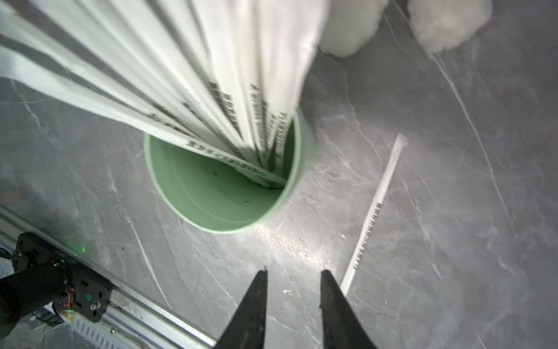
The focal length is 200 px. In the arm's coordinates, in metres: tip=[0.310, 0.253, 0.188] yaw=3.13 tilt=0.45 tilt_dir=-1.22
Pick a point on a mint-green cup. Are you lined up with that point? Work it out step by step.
Mint-green cup: at (181, 178)
Spot straight below the gripper: (310, 204)
Error right in the picture ≈ -0.089 m
Error up in the picture ≈ 0.042 m
Picture right, in the arm's axes = (cos(yaw), sin(yaw)) = (cos(3.13), sin(3.13)) = (-1.000, 0.012)
Picture up, in the arm's axes = (-sin(yaw), cos(yaw)) = (-0.012, -1.000)
Move = error right * picture right + error up * picture up = -0.089 * (-1.000, 0.012) + 0.042 * (-0.012, -1.000) = (0.088, -0.043) m
Target = tip + move = (0.310, 0.253) + (0.088, -0.043) = (0.398, 0.210) m
Length of the move = sqrt(0.088^2 + (-0.043)^2) = 0.098 m
Lined up (within 0.02 m)? 0.098 >= 0.02, so no
